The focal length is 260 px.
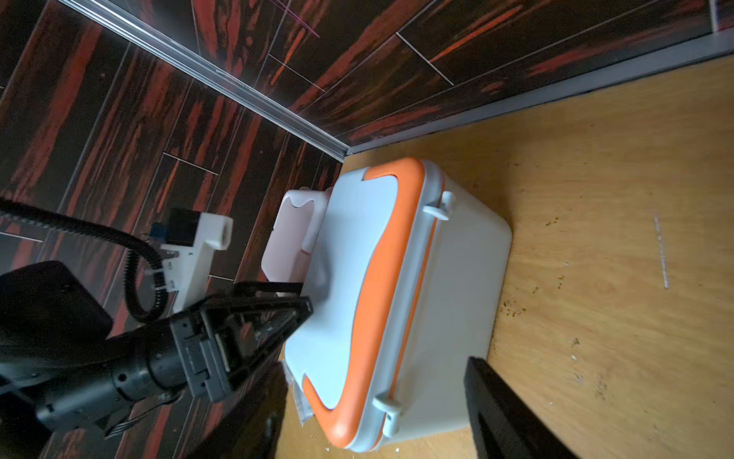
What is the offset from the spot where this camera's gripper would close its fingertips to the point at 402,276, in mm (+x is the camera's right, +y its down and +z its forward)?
(22, -18, 90)

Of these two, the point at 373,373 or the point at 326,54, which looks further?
the point at 326,54

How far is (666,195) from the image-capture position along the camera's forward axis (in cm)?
19.5

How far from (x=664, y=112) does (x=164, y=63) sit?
0.812 metres

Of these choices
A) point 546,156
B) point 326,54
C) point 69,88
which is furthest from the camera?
point 69,88

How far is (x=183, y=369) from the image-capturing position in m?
0.204

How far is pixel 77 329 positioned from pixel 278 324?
13.7cm

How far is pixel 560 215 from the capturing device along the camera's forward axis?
24.8 centimetres

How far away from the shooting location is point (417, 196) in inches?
7.53

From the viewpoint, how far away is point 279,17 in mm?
349

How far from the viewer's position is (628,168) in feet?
0.715

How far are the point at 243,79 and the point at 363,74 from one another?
33.6 cm

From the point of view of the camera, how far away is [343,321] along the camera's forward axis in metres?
0.207

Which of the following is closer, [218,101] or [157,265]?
[157,265]

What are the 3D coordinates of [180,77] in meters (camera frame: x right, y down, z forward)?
(-0.430, -0.313, 0.574)

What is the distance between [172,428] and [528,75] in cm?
100.6

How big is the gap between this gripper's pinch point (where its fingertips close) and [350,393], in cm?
10.1

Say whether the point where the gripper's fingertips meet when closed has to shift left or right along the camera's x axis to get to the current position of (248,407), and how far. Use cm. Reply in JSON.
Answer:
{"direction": "left", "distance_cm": 3.7}

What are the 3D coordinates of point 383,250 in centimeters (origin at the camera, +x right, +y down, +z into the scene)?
(0.9, 1.6, 19.3)

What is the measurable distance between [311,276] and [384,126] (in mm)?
390

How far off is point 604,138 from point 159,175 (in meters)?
0.773

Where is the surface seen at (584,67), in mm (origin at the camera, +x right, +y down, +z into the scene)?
(228, -161, 275)

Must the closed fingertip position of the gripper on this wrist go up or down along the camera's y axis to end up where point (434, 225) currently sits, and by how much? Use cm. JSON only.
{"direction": "up", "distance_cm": 5.2}

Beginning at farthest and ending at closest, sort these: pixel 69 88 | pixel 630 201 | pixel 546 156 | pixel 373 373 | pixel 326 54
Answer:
pixel 69 88
pixel 326 54
pixel 546 156
pixel 630 201
pixel 373 373

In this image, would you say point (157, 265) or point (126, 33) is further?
point (126, 33)

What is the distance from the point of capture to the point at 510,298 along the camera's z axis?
26.1 cm

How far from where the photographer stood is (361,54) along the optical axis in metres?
0.369
